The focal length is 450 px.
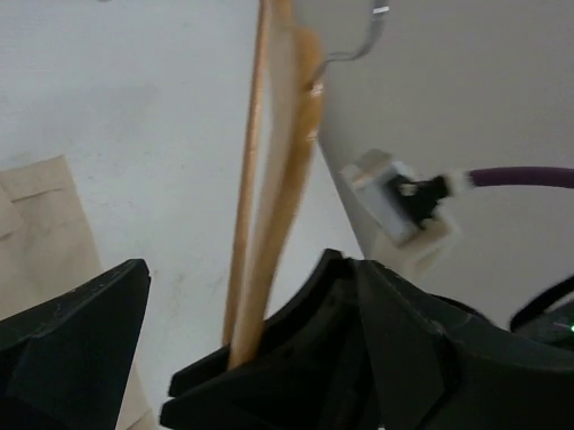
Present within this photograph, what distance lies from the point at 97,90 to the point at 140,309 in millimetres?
403

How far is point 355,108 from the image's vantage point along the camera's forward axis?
738mm

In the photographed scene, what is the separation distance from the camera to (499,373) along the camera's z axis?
61 mm

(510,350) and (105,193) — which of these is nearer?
(510,350)

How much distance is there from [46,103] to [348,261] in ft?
1.16

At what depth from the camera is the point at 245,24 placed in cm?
68.5

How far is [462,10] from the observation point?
23.65 inches

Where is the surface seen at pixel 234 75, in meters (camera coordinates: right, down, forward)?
(-0.075, -0.198, 0.634)

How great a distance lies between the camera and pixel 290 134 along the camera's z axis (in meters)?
0.17

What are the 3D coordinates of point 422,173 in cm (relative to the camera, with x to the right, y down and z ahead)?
(21.0, -6.4, 69.9)

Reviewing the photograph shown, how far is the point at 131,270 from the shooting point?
131mm

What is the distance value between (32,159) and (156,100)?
16.7 cm

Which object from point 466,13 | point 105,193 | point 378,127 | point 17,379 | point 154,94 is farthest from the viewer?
point 378,127

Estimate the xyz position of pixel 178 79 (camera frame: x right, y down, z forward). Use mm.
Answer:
(-136, -170, 557)

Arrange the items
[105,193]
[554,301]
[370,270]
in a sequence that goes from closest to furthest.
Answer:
1. [370,270]
2. [554,301]
3. [105,193]

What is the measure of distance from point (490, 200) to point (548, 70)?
185mm

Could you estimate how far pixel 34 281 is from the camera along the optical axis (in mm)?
375

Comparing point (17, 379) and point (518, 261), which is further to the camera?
point (518, 261)

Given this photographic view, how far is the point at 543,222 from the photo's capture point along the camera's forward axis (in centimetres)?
61.4

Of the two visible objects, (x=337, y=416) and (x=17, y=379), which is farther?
(x=337, y=416)

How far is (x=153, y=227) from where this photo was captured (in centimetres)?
47.7

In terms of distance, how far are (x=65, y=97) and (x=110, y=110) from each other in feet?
0.15

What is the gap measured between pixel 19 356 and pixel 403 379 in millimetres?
79
